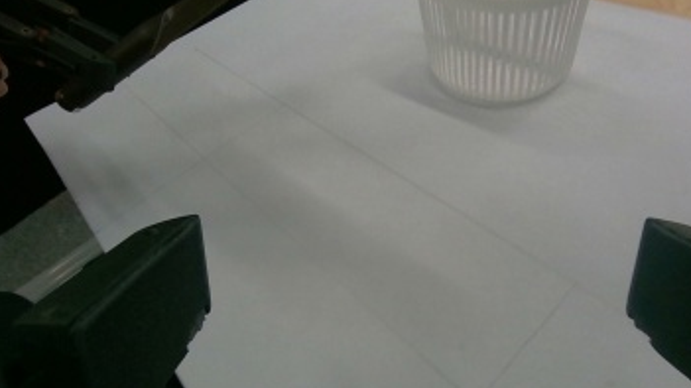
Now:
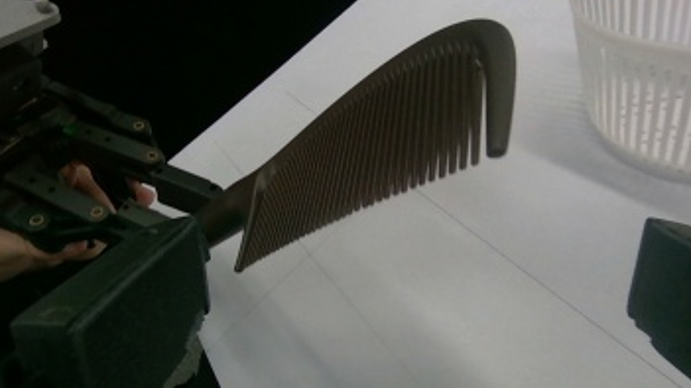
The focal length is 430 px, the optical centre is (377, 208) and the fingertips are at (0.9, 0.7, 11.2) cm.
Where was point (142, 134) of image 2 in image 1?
out of view
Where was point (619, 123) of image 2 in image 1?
[446, 64]
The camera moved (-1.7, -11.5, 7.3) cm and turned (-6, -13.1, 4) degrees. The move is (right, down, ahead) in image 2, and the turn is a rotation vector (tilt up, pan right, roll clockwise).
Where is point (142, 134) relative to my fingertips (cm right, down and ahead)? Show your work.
Match in image 1: out of view, so can't triangulate
Depth ~ 21.8 cm
Right of the camera = (x - centre x) * depth / focal length = (142 - 377) * 21.8 / 430 = -11.9 cm
Down from the camera = (y - centre y) * depth / focal length = (134 - 208) * 21.8 / 430 = -3.8 cm
From the fingertips = (right, down, depth) - fingertips = (-11.9, -3.8, 21.8) - (0.9, 0.7, 11.2) = (-12.8, -4.5, 10.6) cm
Between the fingers? no
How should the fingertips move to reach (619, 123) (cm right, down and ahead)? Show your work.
Match in image 1: (446, 64)
Lens distortion: small
With the camera's turn undone = (446, 64) rotated by (6, 13.1, -4) degrees = (545, -8)
Shift in y = -8 - 123 = -131 px
Pixels from centre = -8 - 208 = -216 px
Depth = (focal length * move down - pixels from centre * move ahead) / shift = (430 * (-11.5) - (-216) * 7.3) / (-131) = (-4945 - (-1576.8)) / (-131) = -3368.2 / (-131) = 25.7 cm
Right of the camera ~ 14.7 cm
Down from the camera ~ -5.1 cm
From the fingertips = (right, down, depth) - fingertips = (14.7, -5.1, 25.7) - (0.9, 0.7, 11.2) = (13.8, -5.8, 14.5) cm
Between the fingers? no
